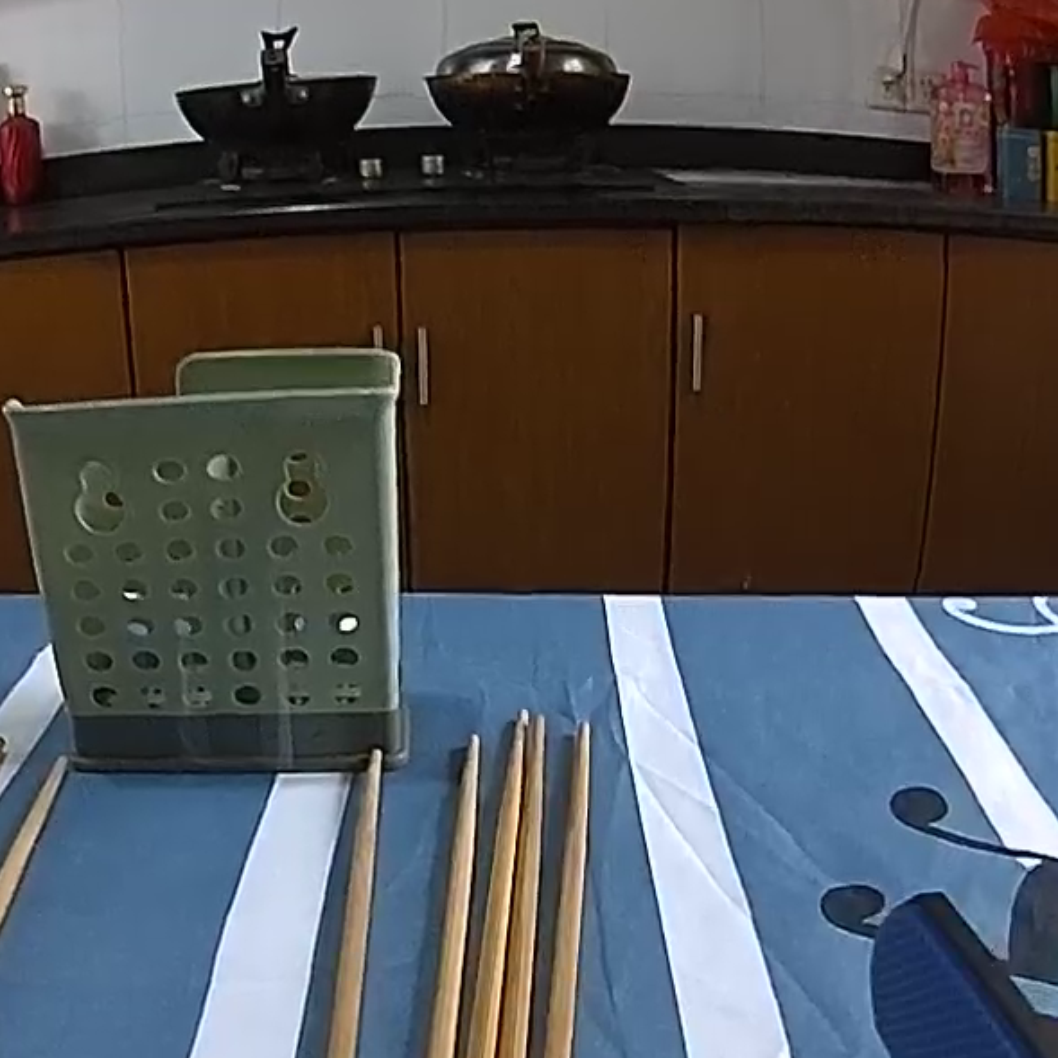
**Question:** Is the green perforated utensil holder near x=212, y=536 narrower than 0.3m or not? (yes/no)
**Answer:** yes

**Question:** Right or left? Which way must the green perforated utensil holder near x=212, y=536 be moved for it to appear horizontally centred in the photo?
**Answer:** right

